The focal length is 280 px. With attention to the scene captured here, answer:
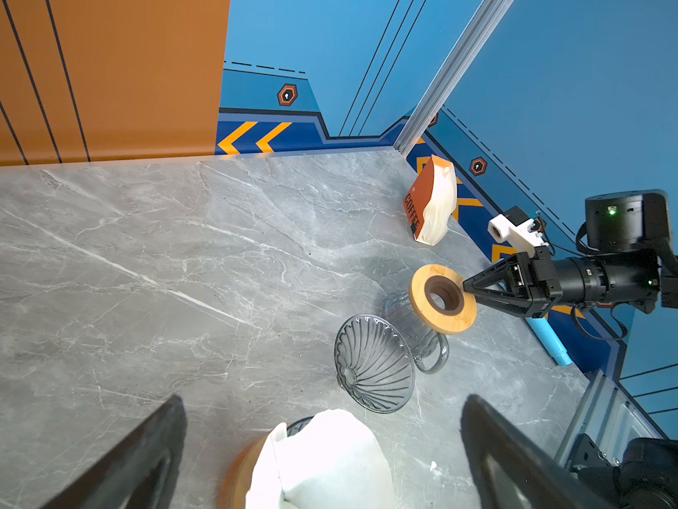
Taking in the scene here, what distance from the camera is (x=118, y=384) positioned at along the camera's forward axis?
0.979ft

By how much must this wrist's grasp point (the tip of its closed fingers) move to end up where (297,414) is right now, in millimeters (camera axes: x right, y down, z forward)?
(-48, 138, 265)

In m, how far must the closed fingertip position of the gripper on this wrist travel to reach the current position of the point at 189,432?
0.291

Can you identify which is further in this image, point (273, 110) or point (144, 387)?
point (273, 110)

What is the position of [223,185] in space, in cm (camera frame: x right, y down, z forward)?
(-21.2, -11.7, 50.9)

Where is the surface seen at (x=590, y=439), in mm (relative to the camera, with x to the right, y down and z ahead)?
(449, 310, 541)

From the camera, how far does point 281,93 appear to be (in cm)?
55.2

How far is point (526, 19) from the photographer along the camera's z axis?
0.643 metres

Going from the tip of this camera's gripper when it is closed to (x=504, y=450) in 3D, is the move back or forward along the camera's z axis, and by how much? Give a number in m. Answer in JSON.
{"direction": "back", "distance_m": 0.018}

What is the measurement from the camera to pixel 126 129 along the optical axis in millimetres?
441

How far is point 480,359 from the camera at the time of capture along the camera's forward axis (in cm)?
54.5

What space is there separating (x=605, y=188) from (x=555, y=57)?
0.919 ft

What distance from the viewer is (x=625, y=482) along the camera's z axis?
1.314 ft

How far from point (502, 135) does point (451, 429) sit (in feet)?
2.107

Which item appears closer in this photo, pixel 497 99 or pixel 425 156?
pixel 497 99

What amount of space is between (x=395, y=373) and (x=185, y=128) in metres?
0.512

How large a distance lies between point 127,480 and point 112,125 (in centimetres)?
52.8

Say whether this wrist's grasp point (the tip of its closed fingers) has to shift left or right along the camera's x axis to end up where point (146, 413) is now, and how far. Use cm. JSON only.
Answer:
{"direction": "left", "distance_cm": 19.9}

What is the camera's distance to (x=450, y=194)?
0.624m

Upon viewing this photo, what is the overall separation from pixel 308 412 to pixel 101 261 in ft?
1.056

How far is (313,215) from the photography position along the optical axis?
0.565 meters

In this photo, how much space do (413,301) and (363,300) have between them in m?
0.116

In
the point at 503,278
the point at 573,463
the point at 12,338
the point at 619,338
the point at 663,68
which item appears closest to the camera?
the point at 12,338

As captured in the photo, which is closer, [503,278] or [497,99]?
[503,278]

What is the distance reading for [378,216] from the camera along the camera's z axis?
2.141 feet

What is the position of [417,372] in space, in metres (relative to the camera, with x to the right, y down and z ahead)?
(0.124, 0.176, 0.469)

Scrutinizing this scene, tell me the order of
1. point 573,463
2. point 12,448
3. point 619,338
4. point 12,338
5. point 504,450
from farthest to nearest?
point 619,338
point 573,463
point 12,338
point 12,448
point 504,450
